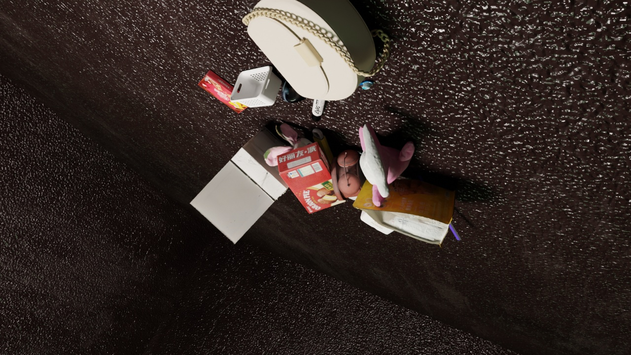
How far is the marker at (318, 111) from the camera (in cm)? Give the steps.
Edge pixels: (320, 99), (315, 121)
Physical size across the line of sight ~ 5.1 cm
Size in pixels = sqrt((320 - 315)**2 + (121 - 99)**2) = 23 px
Focal length ~ 450 px
Depth = focal length * physical size / size in pixels = 450 * 5.1 / 23 = 99.8 cm
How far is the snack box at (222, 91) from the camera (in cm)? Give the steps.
Edge pixels: (203, 77), (246, 108)
Physical size across the line of sight ~ 14.1 cm
Size in pixels = sqrt((246 - 203)**2 + (108 - 77)**2) = 53 px
Depth = focal length * physical size / size in pixels = 450 * 14.1 / 53 = 119.7 cm
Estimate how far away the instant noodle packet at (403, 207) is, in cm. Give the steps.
Edge pixels: (360, 190), (451, 221)
Physical size across the line of sight ~ 22.9 cm
Size in pixels = sqrt((451 - 360)**2 + (221 - 190)**2) = 96 px
Depth = focal length * physical size / size in pixels = 450 * 22.9 / 96 = 107.3 cm
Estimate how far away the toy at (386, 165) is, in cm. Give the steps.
Edge pixels: (373, 129), (373, 203)
Physical size across the line of sight ~ 16.4 cm
Size in pixels = 203 - 129 = 74 px
Depth = focal length * physical size / size in pixels = 450 * 16.4 / 74 = 99.7 cm
